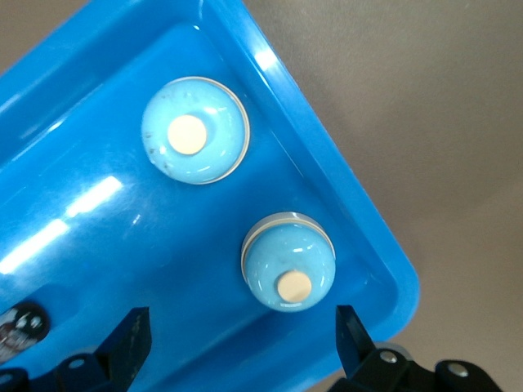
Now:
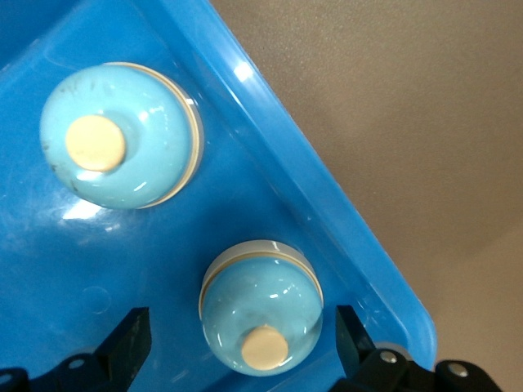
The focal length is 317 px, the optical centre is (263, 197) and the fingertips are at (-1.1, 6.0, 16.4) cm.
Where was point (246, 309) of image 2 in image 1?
[280, 259]
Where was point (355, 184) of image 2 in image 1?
[362, 171]
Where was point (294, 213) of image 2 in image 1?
[316, 192]
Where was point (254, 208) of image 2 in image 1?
[285, 187]
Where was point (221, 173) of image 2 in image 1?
[262, 160]
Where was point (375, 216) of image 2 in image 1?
[376, 197]
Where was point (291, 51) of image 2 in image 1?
[317, 67]
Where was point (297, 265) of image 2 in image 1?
[317, 230]
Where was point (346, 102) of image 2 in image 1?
[357, 109]
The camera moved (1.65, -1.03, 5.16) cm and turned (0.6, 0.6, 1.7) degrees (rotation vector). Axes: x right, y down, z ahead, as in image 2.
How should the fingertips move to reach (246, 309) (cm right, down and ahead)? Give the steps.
Match in image 1: (280, 259)
Lens distortion: small
Without the rotation = (280, 259) rotated by (-0.6, -0.6, -1.7) degrees = (279, 262)
Disparity in y = 262 - 309 = -47 px
Pixels from centre = 262 - 197 = 65 px
Depth = (focal length · move down - pixels from centre · move ahead) / disparity = (317 · (-1.03) - 65 · 5.16) / (-47) = (-326.51 - 335.4) / (-47) = -661.91 / (-47) = 14.1 cm
Right of the camera = (x - centre x) · depth / focal length = (246 - 263) · 14.1 / 317 = -0.8 cm
Down from the camera = (y - centre y) · depth / focal length = (309 - 197) · 14.1 / 317 = 5.0 cm
Offset = (right, down, depth) - fingertips = (-0.8, 5.0, 14.1) - (-1.1, 6.0, 16.4) = (0.3, -1.0, -2.3) cm
Between the fingers? maybe
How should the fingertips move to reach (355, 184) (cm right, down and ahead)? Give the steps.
Match in image 1: (362, 171)
Lens distortion: small
Without the rotation = (362, 171) rotated by (-0.6, -0.6, -1.7) degrees = (358, 172)
Disparity in y = 172 - 184 = -12 px
Pixels from centre = 172 - 197 = -25 px
Depth = (focal length · move down - pixels from centre · move ahead) / disparity = (317 · (-1.03) - (-25) · 5.16) / (-12) = (-326.51 - (-129)) / (-12) = -197.51 / (-12) = 16.5 cm
Right of the camera = (x - centre x) · depth / focal length = (355 - 263) · 16.5 / 317 = 4.8 cm
Down from the camera = (y - centre y) · depth / focal length = (184 - 197) · 16.5 / 317 = -0.7 cm
Offset = (right, down, depth) - fingertips = (4.8, -0.7, 16.5) - (-1.1, 6.0, 16.4) = (5.9, -6.7, 0.1) cm
Between the fingers? no
